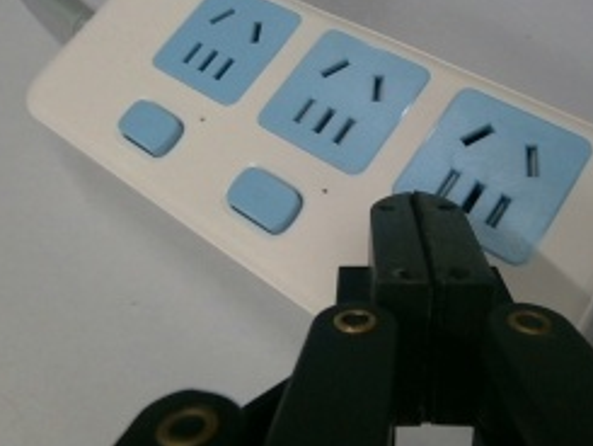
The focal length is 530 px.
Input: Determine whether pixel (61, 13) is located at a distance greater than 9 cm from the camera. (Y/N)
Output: Y
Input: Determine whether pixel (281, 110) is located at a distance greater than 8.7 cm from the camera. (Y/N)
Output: Y
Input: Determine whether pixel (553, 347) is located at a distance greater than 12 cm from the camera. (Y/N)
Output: N
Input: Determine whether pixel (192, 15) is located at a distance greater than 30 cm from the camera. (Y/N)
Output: N
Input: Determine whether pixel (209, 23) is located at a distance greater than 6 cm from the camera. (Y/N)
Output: Y
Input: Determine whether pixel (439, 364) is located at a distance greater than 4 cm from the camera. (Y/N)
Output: Y
